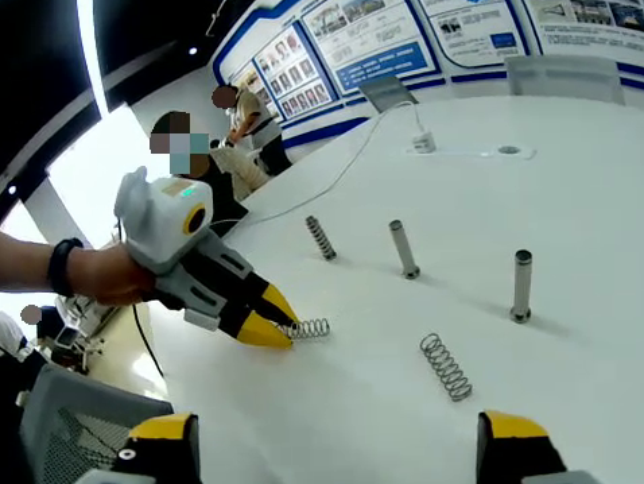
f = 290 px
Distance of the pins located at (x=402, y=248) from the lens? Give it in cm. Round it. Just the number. 24
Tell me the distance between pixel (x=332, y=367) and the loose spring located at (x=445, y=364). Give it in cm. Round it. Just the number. 9
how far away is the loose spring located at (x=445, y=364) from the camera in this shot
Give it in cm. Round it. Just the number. 16
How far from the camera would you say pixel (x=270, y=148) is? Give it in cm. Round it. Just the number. 253
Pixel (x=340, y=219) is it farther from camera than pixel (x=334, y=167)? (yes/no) No
